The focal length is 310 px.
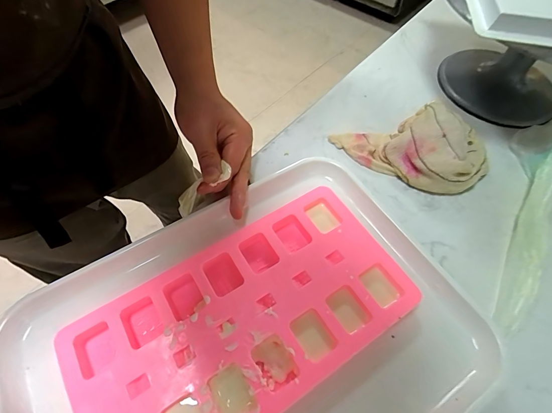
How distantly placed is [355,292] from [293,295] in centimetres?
5.7

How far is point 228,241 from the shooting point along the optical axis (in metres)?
0.30

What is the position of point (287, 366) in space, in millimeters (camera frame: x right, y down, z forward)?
(10, 137, 260)

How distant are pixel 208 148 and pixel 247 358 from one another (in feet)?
0.67

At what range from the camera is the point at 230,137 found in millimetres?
322

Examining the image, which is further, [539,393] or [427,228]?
[427,228]

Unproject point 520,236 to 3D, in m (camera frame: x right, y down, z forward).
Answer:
(0.271, 0.033, 0.338)

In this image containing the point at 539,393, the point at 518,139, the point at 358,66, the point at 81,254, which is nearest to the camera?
the point at 539,393

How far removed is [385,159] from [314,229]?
14.4cm

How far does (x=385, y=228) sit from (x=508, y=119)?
0.28m

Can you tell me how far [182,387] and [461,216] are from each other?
0.34 metres

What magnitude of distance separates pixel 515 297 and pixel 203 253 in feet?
1.01

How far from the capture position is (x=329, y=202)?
328mm

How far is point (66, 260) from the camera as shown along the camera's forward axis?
0.60 metres

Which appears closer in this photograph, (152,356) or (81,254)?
(152,356)

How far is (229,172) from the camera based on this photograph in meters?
0.30

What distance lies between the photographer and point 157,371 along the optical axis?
24.3 centimetres

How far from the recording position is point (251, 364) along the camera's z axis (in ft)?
0.80

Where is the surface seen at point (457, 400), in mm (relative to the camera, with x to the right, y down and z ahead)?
(146, 156, 245)

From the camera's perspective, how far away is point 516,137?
0.43m

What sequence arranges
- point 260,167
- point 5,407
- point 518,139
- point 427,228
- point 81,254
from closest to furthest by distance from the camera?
point 5,407, point 427,228, point 260,167, point 518,139, point 81,254

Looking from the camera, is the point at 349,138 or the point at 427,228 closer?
the point at 427,228

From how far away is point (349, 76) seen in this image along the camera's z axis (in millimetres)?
487
